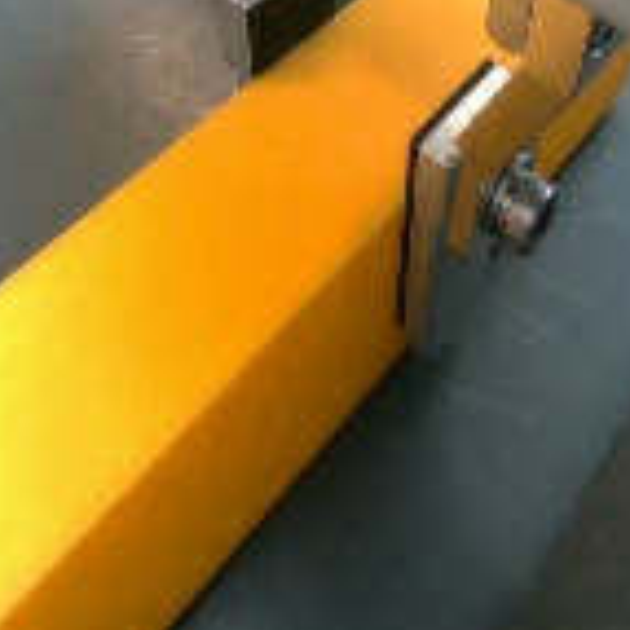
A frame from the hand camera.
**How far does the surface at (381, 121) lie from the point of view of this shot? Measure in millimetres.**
127 millimetres

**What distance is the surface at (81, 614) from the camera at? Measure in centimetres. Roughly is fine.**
10 centimetres

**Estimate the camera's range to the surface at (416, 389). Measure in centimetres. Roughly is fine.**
15 centimetres

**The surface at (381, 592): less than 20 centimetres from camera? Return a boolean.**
True

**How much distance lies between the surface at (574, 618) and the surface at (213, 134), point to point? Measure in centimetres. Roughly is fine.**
9 centimetres

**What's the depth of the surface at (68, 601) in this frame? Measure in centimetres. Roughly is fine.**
9 centimetres

